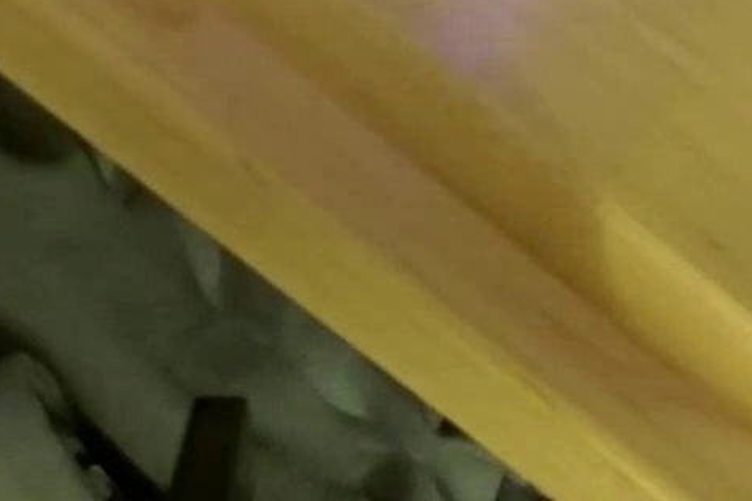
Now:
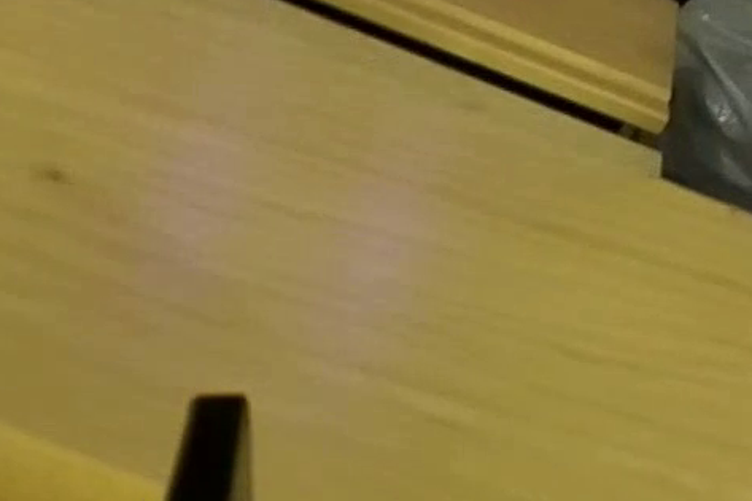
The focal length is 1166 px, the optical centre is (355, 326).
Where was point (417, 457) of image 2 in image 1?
[647, 94]
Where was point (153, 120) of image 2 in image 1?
out of view
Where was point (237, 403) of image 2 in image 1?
on the gripper
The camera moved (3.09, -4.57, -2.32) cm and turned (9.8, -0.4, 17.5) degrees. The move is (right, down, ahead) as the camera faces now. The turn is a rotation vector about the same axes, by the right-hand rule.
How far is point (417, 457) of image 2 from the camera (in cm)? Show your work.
Same point in image 1: (647, 94)
Lens distortion: small
With the camera's turn undone = (647, 94) rotated by (-9.8, 0.4, -17.5) degrees = (597, 217)
Parallax in y = 217 - 457 = -240 px
Pixels from centre = 217 - 326 = -109 px
Depth = (focal length * move down - pixels from centre * move ahead) / parallax = (1166 * (-4.57) - (-109) * (-2.32)) / (-240) = (-5328.62 - 252.88) / (-240) = -5581.5 / (-240) = 23.3 cm
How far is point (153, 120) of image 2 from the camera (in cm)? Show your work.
Same point in image 1: out of view, so can't triangulate
Depth ~ 28.3 cm
